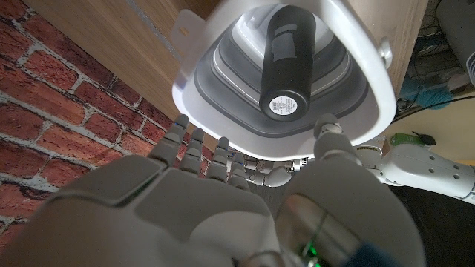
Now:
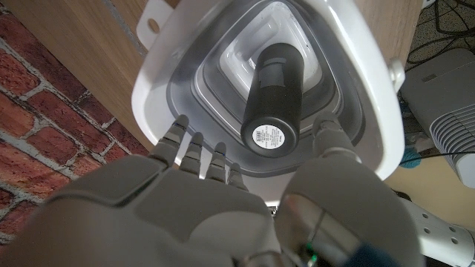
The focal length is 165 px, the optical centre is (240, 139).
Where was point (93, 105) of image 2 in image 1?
[122, 88]
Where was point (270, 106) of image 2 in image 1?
[283, 79]
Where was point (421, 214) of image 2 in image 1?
[428, 157]
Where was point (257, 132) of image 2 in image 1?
[273, 103]
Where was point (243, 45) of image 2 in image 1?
[253, 13]
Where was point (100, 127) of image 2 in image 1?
[132, 107]
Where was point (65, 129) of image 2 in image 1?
[107, 113]
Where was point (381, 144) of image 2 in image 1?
[377, 104]
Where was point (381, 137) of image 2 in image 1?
[375, 100]
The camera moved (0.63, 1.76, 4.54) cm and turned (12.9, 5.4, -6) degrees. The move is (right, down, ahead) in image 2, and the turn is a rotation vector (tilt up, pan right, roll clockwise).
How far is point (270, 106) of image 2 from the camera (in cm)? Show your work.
In image 1: (283, 79)
Lens distortion: small, but non-square pixels can throw off triangulation
Depth: about 18.4 cm
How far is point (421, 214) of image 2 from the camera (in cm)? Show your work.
In image 1: (428, 157)
Lens distortion: small, but non-square pixels can throw off triangulation
Depth: about 27.5 cm
